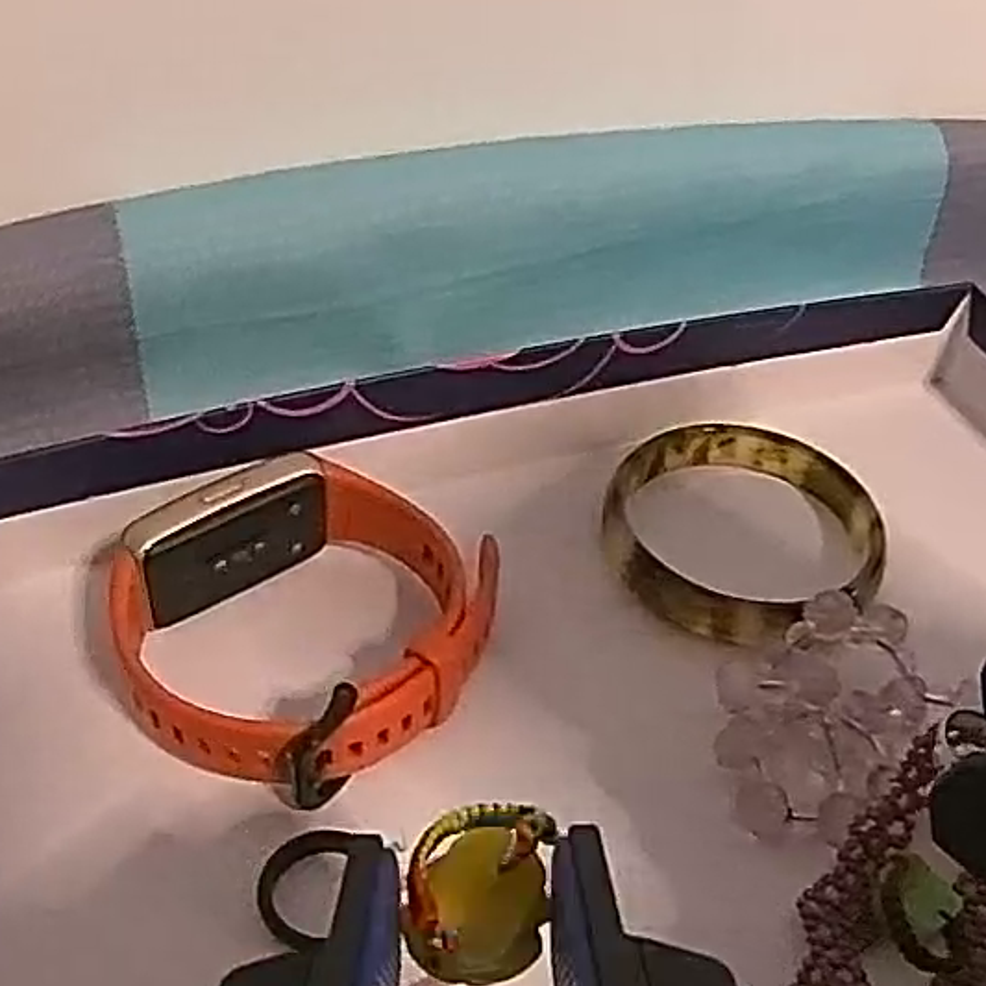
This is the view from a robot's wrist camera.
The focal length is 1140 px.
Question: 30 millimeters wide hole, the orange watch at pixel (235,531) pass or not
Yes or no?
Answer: No

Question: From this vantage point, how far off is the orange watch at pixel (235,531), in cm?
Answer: 21.1

